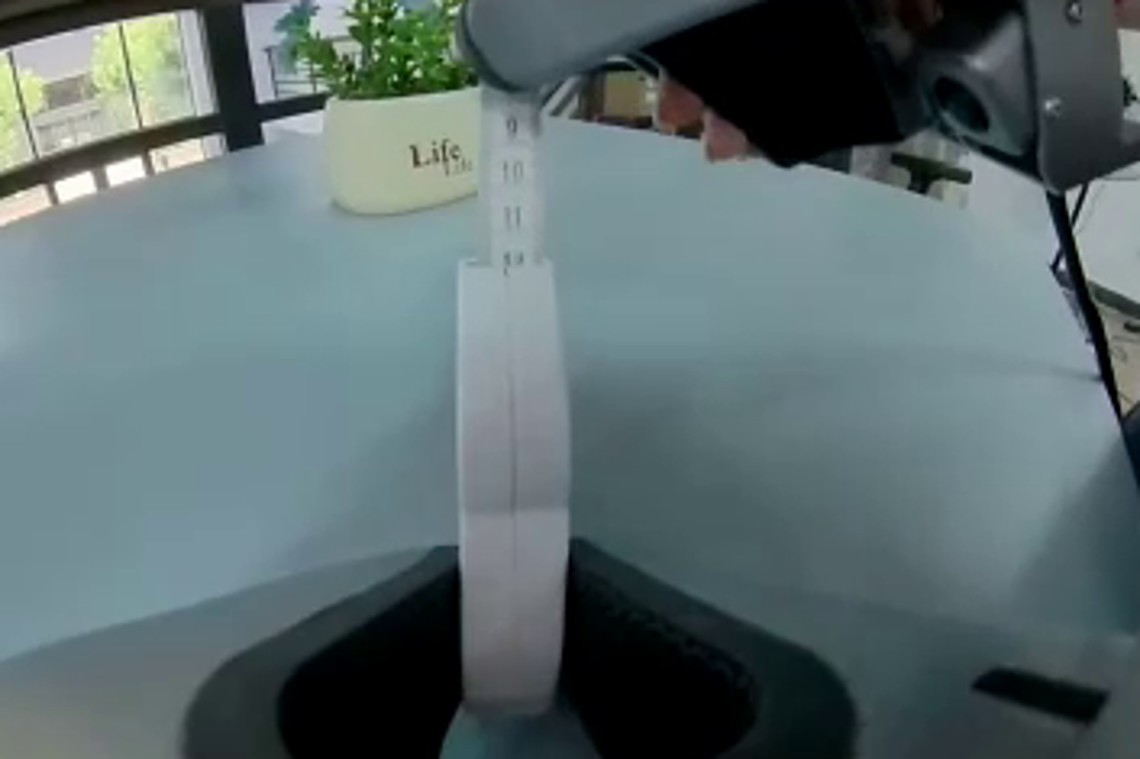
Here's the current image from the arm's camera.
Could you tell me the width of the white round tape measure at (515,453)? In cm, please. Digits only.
1.8

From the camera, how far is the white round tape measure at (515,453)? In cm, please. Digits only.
7.5

